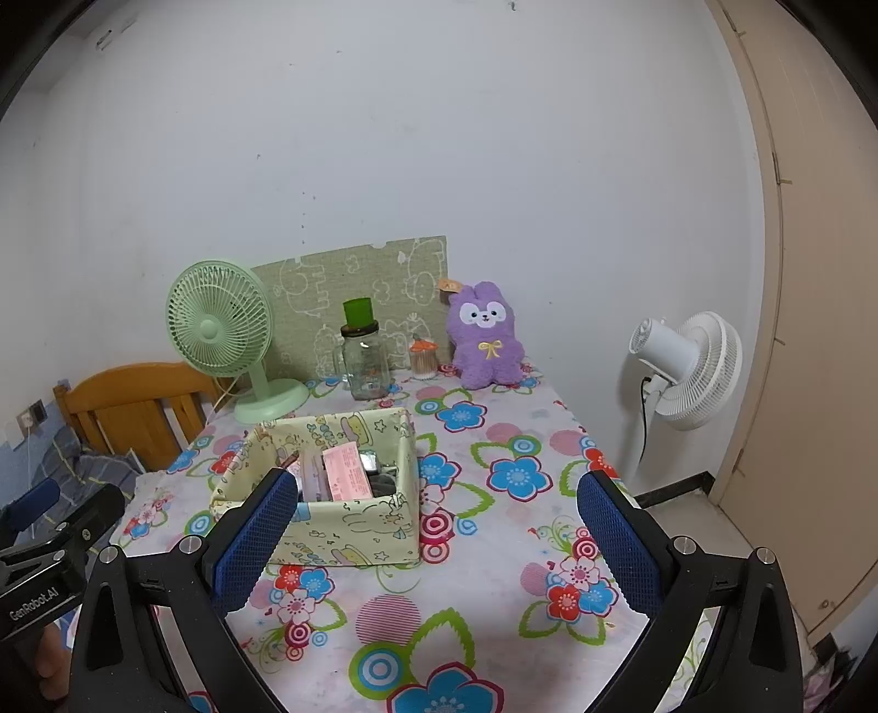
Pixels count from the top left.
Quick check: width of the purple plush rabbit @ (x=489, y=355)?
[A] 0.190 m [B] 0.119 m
[B] 0.119 m
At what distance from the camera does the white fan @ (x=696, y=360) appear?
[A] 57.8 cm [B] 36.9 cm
[A] 57.8 cm
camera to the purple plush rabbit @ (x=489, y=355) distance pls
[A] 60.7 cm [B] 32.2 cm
[A] 60.7 cm
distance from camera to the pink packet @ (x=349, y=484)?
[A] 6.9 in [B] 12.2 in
[B] 12.2 in
